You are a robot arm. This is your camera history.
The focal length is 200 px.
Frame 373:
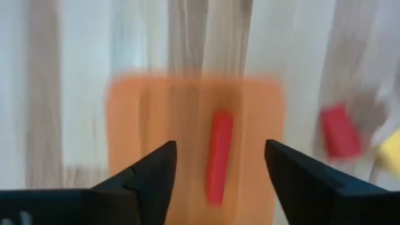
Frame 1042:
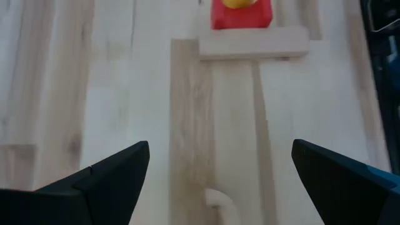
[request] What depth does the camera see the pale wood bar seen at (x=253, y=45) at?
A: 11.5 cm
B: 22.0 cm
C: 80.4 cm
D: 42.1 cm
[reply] B
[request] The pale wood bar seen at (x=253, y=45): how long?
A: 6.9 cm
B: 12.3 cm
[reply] B
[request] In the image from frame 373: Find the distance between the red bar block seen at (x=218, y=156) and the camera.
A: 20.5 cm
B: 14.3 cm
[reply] A
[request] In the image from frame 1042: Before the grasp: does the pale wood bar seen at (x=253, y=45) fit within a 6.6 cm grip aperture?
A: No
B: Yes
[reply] B
